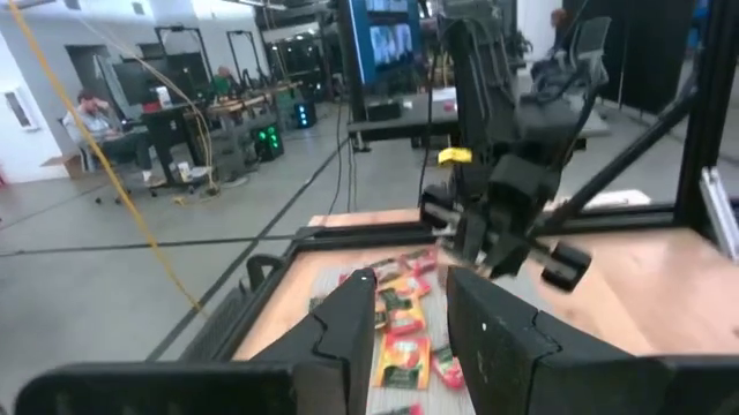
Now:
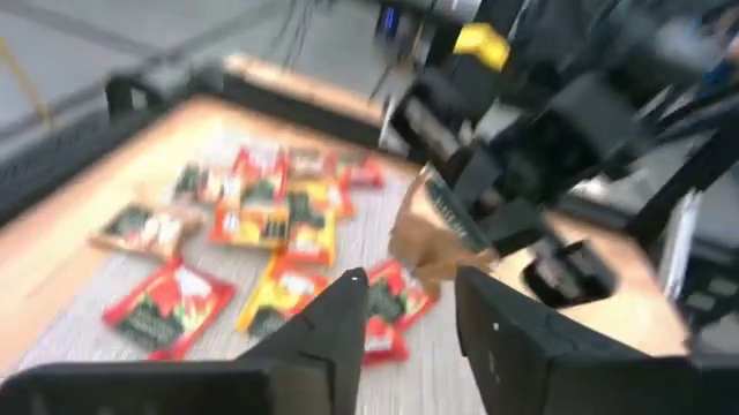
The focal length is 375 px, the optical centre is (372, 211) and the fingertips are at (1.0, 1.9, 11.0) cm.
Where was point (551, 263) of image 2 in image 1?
[551, 263]
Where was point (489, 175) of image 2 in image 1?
[480, 227]
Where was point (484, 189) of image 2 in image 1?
[485, 235]
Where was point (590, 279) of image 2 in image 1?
[582, 264]
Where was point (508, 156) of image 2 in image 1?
[489, 212]
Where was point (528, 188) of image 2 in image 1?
[507, 225]
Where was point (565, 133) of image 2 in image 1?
[508, 189]
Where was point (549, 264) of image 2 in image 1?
[550, 264]
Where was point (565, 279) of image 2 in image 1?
[561, 270]
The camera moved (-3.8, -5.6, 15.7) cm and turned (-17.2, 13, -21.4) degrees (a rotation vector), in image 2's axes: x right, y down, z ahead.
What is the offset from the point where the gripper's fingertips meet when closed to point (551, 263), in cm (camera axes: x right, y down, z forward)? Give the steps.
Same point in image 1: (551, 263)
Lens distortion: small
Without the rotation = (551, 263) rotated by (17.2, -13, 21.4) degrees = (446, 194)
Disparity in x = 446 - 551 = -105 px
Pixels from centre = 446 - 372 = 74 px
Depth = (focal length × move right - pixels from centre × move ahead) / disparity = (375 × (-3.8) - 74 × 15.7) / (-105) = (-1425 - 1161.8) / (-105) = -2586.8 / (-105) = 24.6 cm
Right of the camera = (x - centre x) × depth / focal length = (551 - 372) × 24.6 / 375 = 11.7 cm
Down from the camera = (y - centre y) × depth / focal length = (263 - 211) × 24.6 / 375 = 3.4 cm
From the fingertips = (right, down, depth) - fingertips = (11.7, 3.4, 24.6) - (1.0, 1.9, 11.0) = (10.7, 1.5, 13.6) cm
Between the fingers? no
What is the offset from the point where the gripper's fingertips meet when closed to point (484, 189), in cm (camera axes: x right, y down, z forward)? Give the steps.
Same point in image 1: (485, 235)
Lens distortion: small
Without the rotation = (485, 235) rotated by (17.2, -13, 21.4) degrees = (404, 148)
Disparity in x = 404 - 484 = -80 px
Pixels from centre = 404 - 372 = 32 px
Depth = (focal length × move right - pixels from centre × move ahead) / disparity = (375 × (-3.8) - 32 × 15.7) / (-80) = (-1425 - 502.4) / (-80) = -1927.4 / (-80) = 24.1 cm
Right of the camera = (x - centre x) × depth / focal length = (484 - 372) × 24.1 / 375 = 7.2 cm
Down from the camera = (y - centre y) × depth / focal length = (189 - 211) × 24.1 / 375 = -1.4 cm
From the fingertips = (right, down, depth) - fingertips = (7.2, -1.4, 24.1) - (1.0, 1.9, 11.0) = (6.2, -3.3, 13.1) cm
Between the fingers? no
